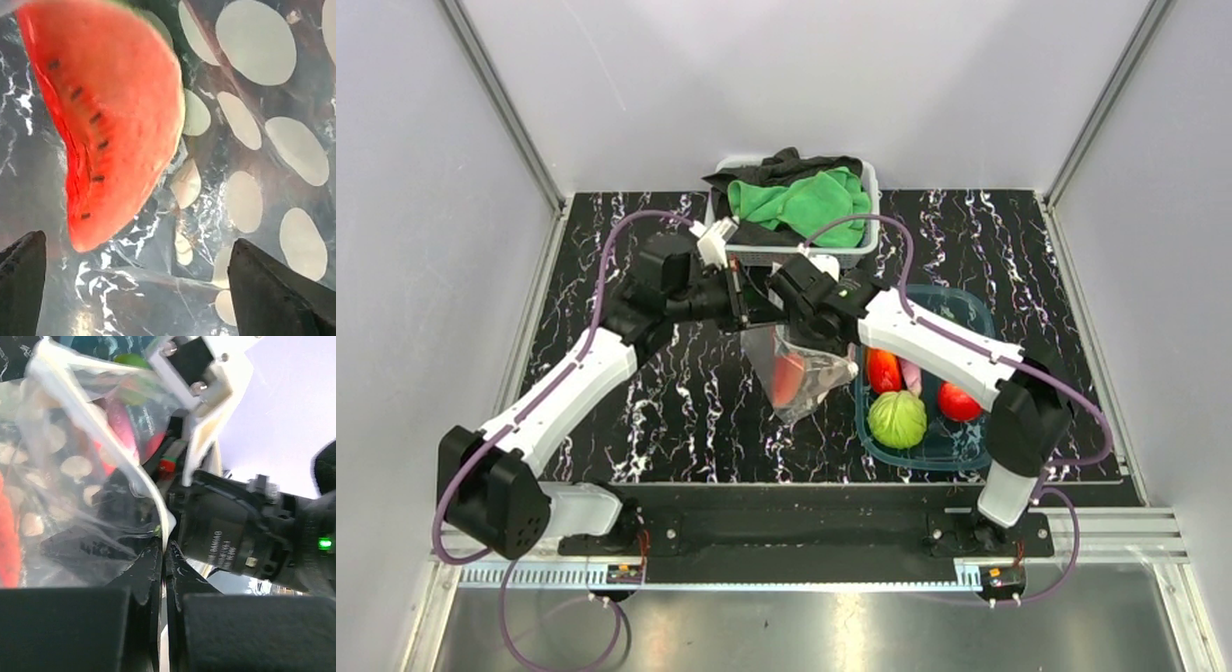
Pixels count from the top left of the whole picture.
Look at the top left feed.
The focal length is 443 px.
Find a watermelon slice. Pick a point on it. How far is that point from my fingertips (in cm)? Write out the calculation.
Where the fingertips would meet: pixel (133, 249), depth ≈ 14.9 cm
Watermelon slice: pixel (106, 120), depth ≈ 20.8 cm
Forward = object depth - fingertip depth = 20.8 - 14.9 = 5.9 cm
Right of the fingertips ≈ -1.3 cm
Down from the fingertips ≈ -5.3 cm
Straight-line distance = √(forward² + right² + down²) = √(5.9² + (-1.3)² + (-5.3)²) = 8.0 cm
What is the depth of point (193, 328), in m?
0.324
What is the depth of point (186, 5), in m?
0.242
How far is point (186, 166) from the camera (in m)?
0.278
